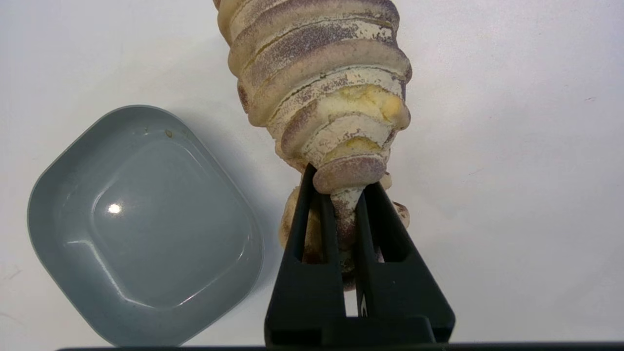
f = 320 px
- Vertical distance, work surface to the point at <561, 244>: 0.0 centimetres
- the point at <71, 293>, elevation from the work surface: 2.3 centimetres
